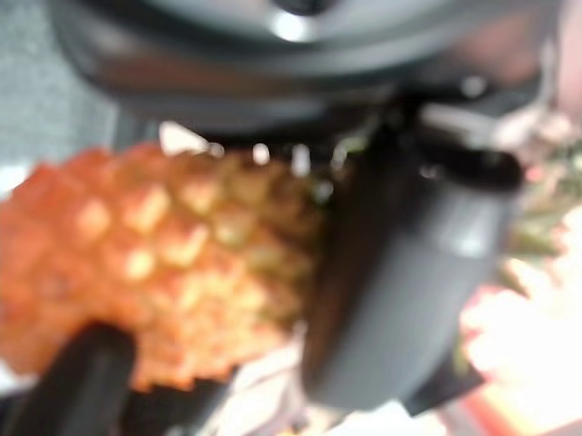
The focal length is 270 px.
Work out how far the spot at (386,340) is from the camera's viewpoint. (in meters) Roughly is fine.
~0.07 m.
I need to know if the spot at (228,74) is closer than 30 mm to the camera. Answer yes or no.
No.
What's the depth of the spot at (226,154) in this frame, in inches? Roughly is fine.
~4 in.
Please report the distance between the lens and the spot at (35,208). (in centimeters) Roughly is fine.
~8 cm.
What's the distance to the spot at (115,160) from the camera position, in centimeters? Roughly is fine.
~9 cm.
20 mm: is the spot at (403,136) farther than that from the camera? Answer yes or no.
Yes.
